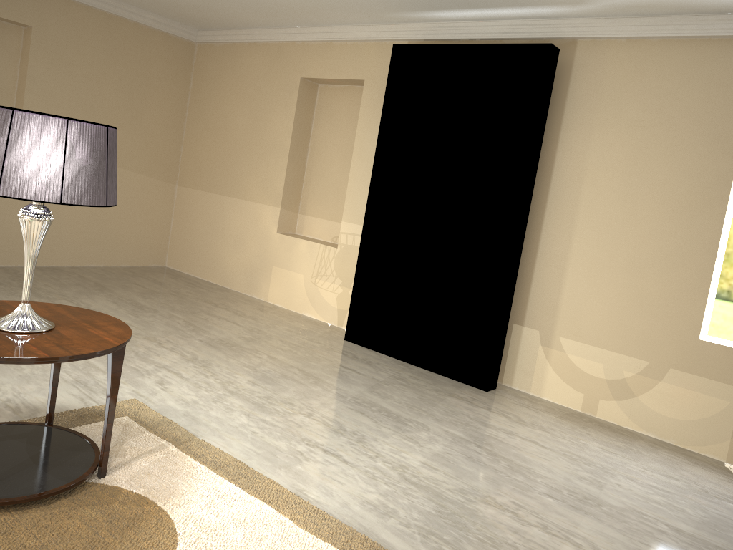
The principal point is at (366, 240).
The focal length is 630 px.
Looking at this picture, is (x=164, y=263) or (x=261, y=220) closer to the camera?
(x=261, y=220)

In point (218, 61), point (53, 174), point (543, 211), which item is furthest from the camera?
point (218, 61)

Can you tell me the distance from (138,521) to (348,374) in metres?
1.98

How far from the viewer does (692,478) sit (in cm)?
307

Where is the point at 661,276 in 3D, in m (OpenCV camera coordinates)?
(1.67, 0.20, 3.59)

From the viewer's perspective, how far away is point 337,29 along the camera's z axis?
5.06 m

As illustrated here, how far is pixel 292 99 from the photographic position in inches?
213

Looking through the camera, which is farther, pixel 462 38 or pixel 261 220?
pixel 261 220

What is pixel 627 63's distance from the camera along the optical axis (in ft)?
12.3

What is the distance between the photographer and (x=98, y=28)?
545cm

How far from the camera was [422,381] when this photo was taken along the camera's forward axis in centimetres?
393

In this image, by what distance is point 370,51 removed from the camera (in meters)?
4.91

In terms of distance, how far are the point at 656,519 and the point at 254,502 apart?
162 cm

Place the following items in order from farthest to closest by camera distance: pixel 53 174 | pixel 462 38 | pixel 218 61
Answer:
pixel 218 61 → pixel 462 38 → pixel 53 174

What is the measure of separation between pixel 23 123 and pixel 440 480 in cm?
200

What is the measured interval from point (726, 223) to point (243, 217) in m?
3.82

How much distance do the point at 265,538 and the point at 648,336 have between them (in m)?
2.57

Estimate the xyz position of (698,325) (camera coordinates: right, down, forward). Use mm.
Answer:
(1816, 462, 3469)

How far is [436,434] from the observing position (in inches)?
122

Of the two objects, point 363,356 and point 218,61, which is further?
point 218,61

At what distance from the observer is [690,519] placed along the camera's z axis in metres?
2.62

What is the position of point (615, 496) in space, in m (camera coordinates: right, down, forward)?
(1.07, 1.10, 2.72)

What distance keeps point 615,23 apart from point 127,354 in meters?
3.40
